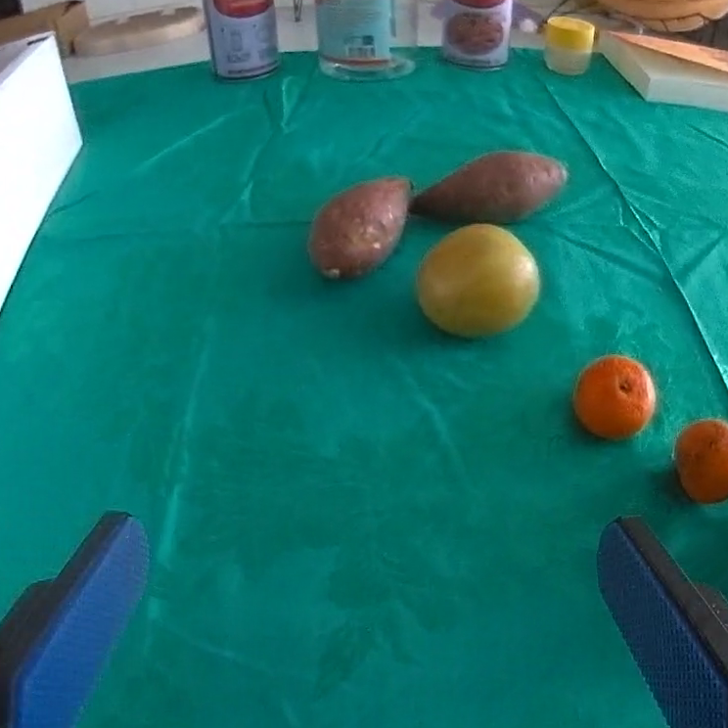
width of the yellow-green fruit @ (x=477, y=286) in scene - 5.0 centimetres
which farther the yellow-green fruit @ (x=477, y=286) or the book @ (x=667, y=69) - the book
